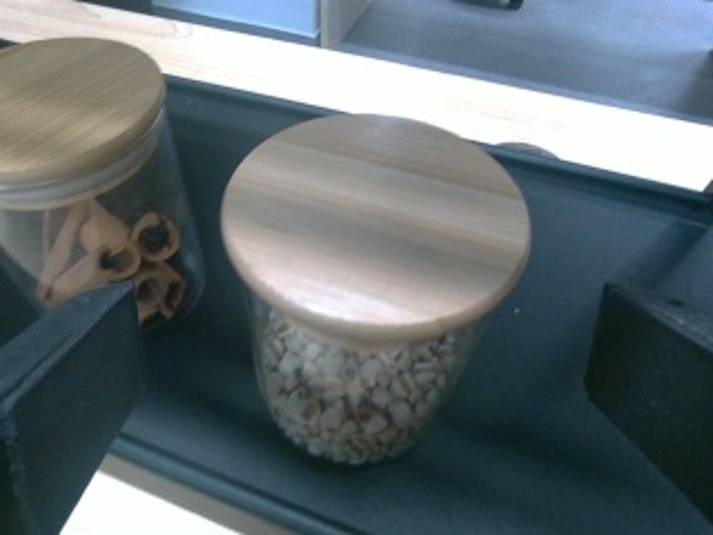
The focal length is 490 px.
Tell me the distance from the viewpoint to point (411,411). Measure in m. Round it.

About 0.13 m from the camera.

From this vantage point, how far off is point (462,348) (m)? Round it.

It's roughly 0.11 m from the lens.

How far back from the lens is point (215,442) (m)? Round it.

Estimated at 0.15 m.

